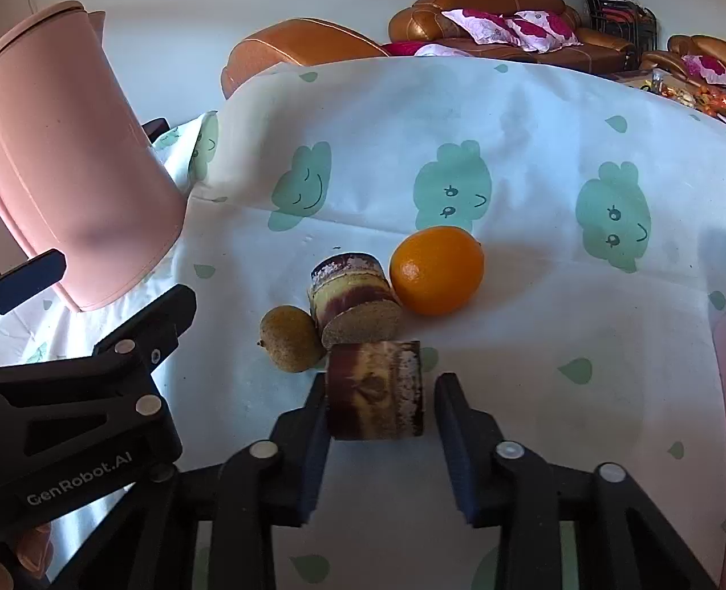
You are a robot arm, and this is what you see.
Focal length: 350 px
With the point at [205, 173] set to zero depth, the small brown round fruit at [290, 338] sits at -12.6 centimeters.
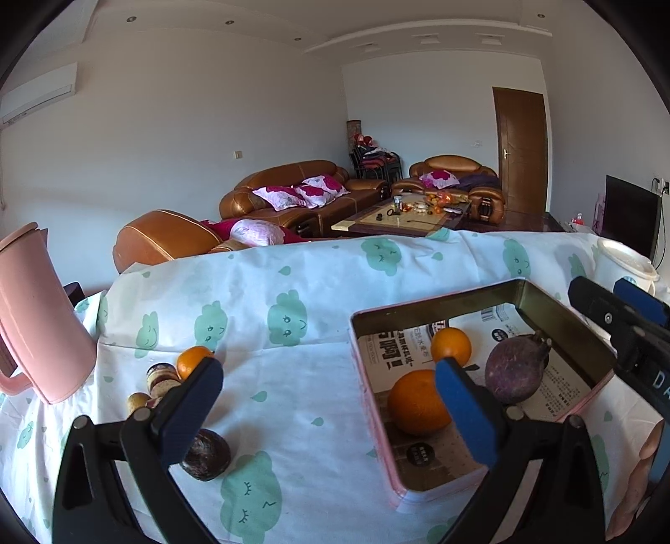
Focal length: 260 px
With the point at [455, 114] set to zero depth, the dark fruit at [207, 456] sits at -290.4 centimeters.
